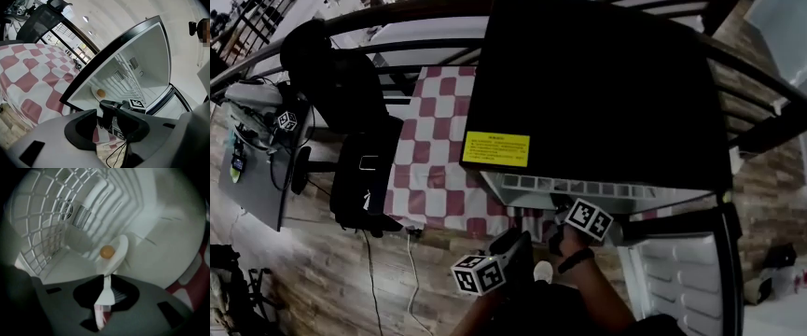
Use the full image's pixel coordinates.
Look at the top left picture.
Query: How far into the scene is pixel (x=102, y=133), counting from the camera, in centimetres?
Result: 21.2
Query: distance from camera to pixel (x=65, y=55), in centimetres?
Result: 43.8
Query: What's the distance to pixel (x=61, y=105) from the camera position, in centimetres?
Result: 16.7
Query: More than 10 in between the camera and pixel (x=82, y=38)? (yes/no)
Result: Yes
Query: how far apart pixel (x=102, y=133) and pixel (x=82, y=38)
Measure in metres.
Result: 0.806
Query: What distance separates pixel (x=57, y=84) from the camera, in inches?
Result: 8.2
